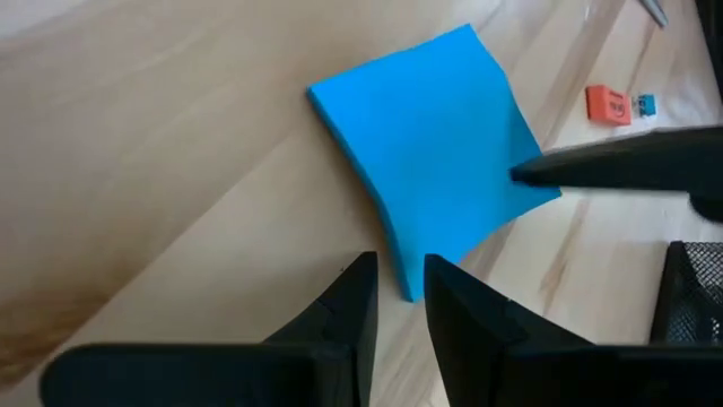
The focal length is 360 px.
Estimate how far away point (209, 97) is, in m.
0.09
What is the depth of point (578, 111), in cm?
20.4
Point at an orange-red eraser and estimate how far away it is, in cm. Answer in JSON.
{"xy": [608, 103], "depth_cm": 21.5}
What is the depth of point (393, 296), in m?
0.12
